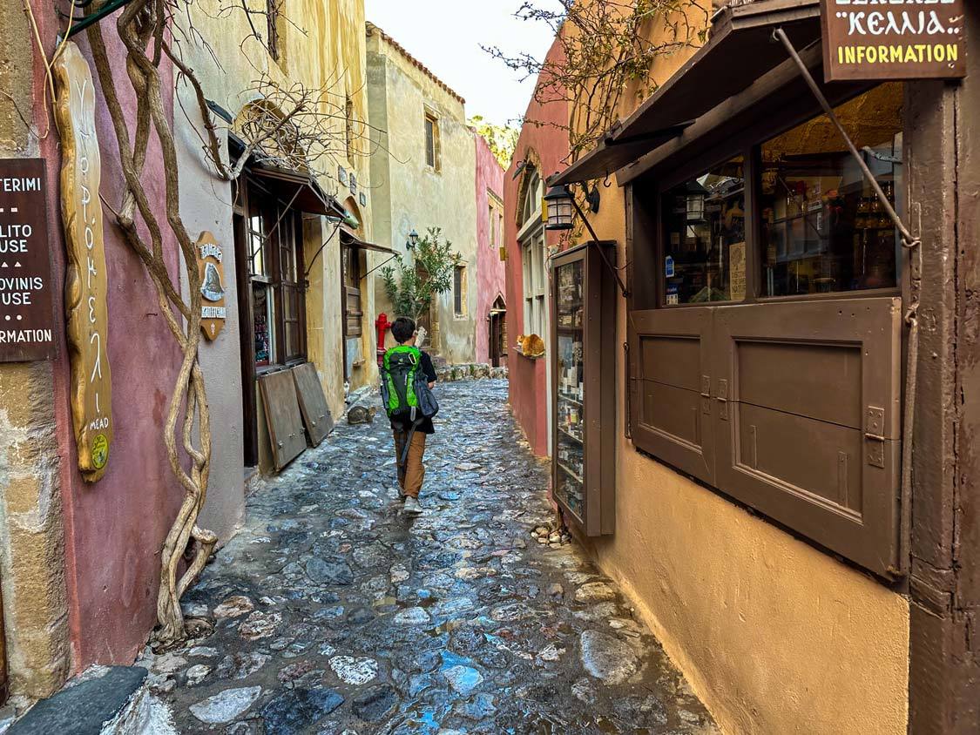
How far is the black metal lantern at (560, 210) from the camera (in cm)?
482.8
